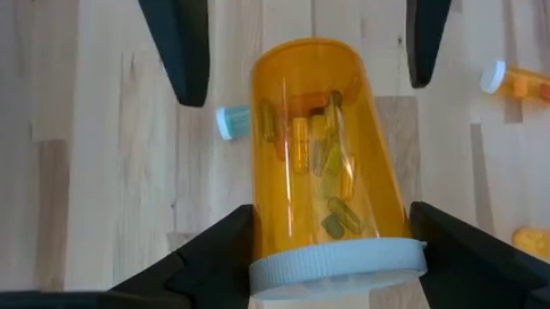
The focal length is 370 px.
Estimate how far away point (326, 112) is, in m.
0.101
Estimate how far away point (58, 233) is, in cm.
32.3
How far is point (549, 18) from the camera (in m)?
0.316
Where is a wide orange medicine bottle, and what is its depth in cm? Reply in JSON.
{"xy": [321, 165], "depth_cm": 9.2}
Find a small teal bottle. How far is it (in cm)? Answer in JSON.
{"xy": [229, 121], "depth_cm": 30.4}
